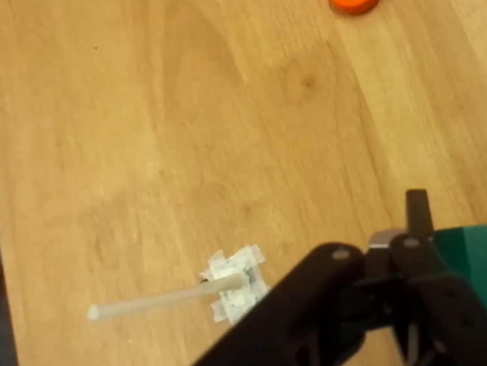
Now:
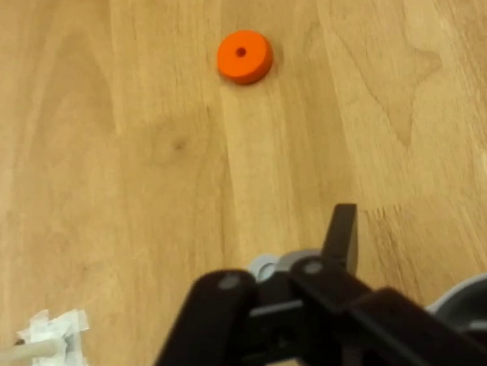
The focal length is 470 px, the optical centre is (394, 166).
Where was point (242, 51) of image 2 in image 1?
out of view
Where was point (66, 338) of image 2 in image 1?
[247, 271]
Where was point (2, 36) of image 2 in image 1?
[105, 9]
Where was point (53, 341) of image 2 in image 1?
[237, 275]
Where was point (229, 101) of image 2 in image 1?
[348, 32]
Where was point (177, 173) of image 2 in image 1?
[313, 109]
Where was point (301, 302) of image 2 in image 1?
on the gripper
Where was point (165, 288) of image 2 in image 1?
[328, 214]
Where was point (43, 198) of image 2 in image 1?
[189, 152]
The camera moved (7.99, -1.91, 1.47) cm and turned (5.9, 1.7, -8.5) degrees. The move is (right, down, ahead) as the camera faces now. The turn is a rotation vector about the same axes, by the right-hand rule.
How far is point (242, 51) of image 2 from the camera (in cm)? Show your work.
Same point in image 1: out of view, so can't triangulate
Depth ≈ 31.4 cm
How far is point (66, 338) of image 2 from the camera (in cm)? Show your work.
Same point in image 1: (247, 271)
Lens distortion: small
With the camera's turn undone = (247, 271) rotated by (-5.9, -1.7, 8.5) degrees = (209, 299)
Disparity in x = 209 − 66 = 143 px
Pixels from centre = 209 − 394 = -185 px
Depth = (focal length × move right − pixels from centre × move ahead) ÷ disparity = (470 × 7.99 − (-185) × 1.47) ÷ 143 = (3755.3 − (-271.95)) ÷ 143 = 4027.25 ÷ 143 = 28.2 cm
